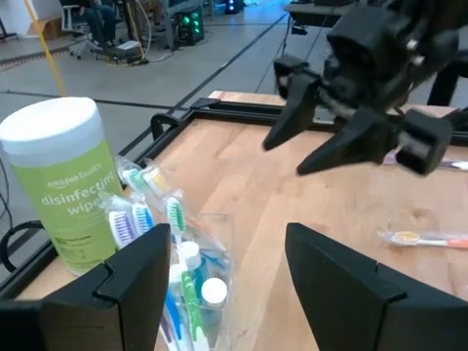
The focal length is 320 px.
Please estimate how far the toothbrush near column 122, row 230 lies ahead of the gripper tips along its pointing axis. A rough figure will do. 13 cm
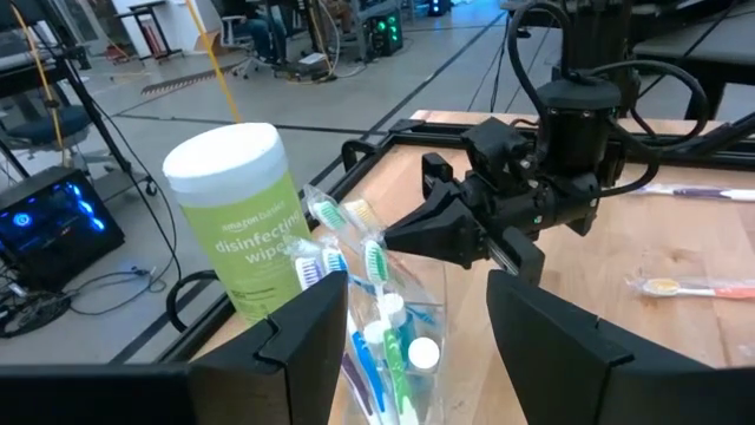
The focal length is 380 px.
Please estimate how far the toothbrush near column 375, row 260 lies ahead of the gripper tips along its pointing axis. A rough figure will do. 14 cm
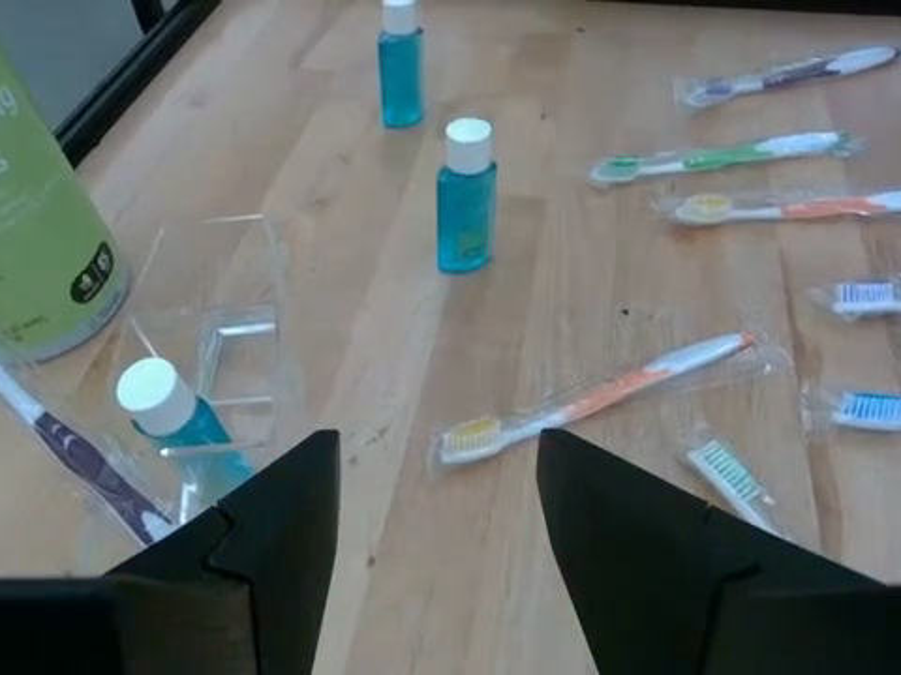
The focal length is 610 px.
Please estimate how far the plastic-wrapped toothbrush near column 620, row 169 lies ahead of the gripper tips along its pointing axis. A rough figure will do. 33 cm
